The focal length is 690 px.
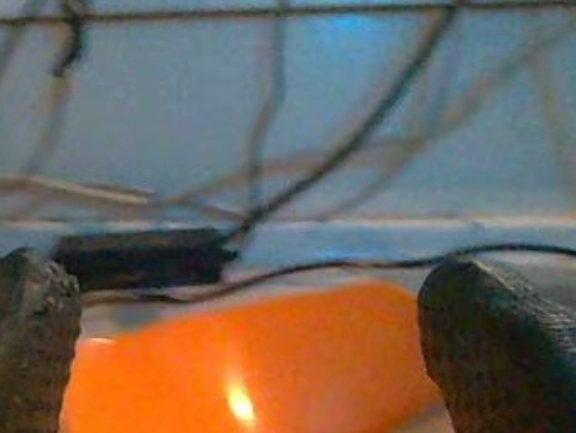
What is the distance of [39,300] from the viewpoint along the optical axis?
83 millimetres

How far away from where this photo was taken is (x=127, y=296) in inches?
18.83

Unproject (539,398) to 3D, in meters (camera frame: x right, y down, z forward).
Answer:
(0.026, 0.019, 0.074)

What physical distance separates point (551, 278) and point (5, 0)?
45.3cm

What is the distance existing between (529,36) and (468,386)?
0.49m

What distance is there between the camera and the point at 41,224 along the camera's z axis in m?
0.55

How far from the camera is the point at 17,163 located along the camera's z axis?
535 millimetres

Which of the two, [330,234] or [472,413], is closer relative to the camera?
[472,413]

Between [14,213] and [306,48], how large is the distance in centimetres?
26.9

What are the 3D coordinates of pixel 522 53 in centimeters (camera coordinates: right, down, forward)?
(16.9, -11.8, 53.4)

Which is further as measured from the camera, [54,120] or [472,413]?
[54,120]

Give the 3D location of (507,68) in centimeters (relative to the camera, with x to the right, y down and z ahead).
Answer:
(16.0, -10.8, 53.7)

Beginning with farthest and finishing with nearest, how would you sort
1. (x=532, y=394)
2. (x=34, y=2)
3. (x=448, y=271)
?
(x=34, y=2)
(x=448, y=271)
(x=532, y=394)

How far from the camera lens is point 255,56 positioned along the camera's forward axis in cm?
52.0

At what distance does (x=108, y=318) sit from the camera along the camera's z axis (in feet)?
1.46

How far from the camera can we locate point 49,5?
1.616 ft

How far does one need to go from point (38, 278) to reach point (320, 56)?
0.46 metres

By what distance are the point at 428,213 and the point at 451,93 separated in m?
0.09

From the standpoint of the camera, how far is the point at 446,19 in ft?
1.69

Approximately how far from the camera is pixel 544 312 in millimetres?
82

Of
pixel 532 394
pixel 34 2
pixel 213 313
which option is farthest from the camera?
pixel 34 2

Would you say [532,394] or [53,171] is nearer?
[532,394]

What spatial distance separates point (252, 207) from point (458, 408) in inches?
18.25
